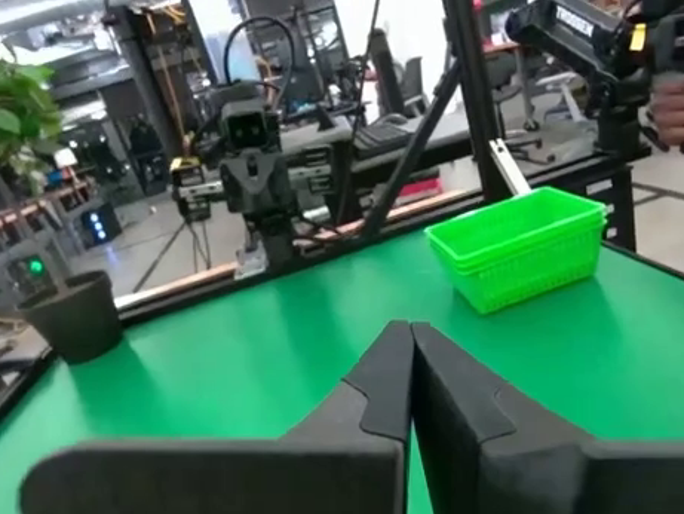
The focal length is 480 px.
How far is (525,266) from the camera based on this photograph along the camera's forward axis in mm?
465

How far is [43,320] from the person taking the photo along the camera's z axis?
653mm

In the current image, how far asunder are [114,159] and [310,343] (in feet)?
15.556

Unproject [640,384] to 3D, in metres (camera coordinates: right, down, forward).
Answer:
(0.216, 0.092, 0.334)

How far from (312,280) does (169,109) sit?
0.703 meters

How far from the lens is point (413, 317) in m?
0.530

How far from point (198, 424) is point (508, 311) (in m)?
0.324

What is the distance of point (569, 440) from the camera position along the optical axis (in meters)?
0.055

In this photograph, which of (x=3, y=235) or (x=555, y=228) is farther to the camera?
(x=3, y=235)

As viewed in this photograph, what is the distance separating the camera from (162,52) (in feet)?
3.803

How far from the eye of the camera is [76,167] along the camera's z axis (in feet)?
15.023

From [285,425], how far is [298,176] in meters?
0.293

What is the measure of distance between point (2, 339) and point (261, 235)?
13.397 feet

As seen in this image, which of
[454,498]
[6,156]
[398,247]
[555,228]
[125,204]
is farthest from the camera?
[125,204]

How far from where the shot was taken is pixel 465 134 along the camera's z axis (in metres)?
1.144

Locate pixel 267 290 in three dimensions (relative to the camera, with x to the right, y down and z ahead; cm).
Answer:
(-11.4, 5.2, 74.8)

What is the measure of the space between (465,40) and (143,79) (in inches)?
30.61

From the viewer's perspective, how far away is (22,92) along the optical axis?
62.3 centimetres

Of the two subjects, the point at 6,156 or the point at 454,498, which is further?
the point at 6,156

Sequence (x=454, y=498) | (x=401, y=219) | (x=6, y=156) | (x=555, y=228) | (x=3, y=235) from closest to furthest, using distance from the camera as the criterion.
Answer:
(x=454, y=498)
(x=555, y=228)
(x=6, y=156)
(x=401, y=219)
(x=3, y=235)

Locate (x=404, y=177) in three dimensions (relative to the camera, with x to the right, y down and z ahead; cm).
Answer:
(10.3, -13.0, 78.8)

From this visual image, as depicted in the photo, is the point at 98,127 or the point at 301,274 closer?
the point at 301,274

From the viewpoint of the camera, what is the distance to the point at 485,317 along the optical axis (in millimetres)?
483
